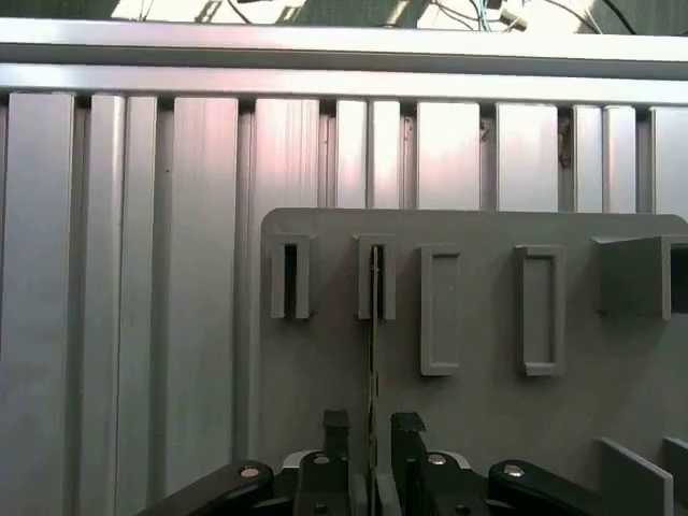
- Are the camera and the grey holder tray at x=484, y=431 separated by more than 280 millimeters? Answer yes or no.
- No
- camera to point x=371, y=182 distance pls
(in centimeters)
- About 20.8 centimeters from the camera.
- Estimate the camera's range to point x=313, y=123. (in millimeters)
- 208 millimeters.
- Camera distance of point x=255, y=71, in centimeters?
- Depth: 20.9 centimeters.
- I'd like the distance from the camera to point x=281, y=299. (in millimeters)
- Close to 177 millimeters.
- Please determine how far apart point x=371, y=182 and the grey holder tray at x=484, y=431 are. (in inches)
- ~5.1 inches
